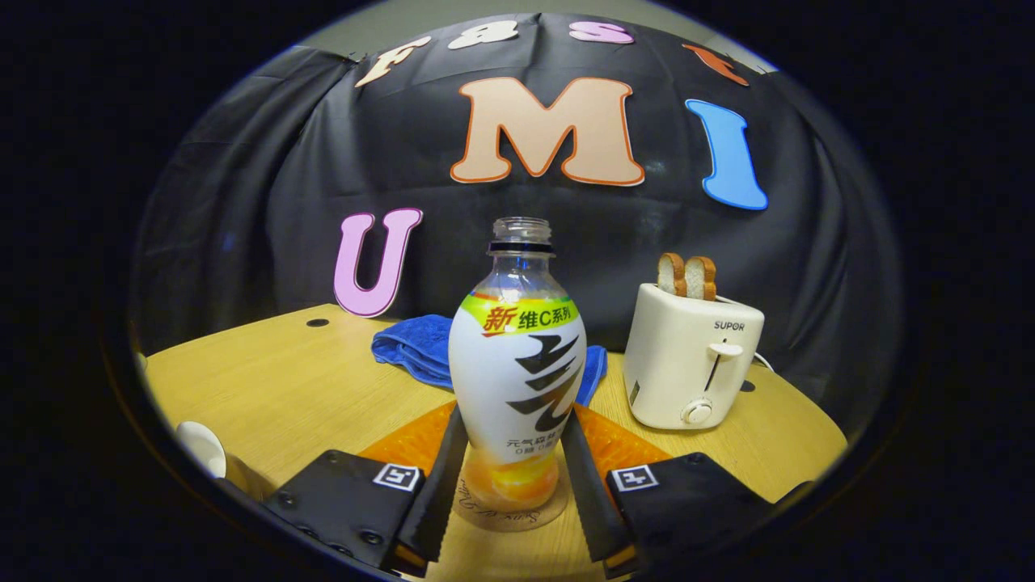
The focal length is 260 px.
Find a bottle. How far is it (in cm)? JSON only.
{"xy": [515, 332], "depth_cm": 9.0}
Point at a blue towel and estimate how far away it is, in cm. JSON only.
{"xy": [411, 344], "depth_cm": 36.8}
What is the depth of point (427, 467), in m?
0.073
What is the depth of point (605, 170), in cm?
39.9
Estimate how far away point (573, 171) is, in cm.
41.5
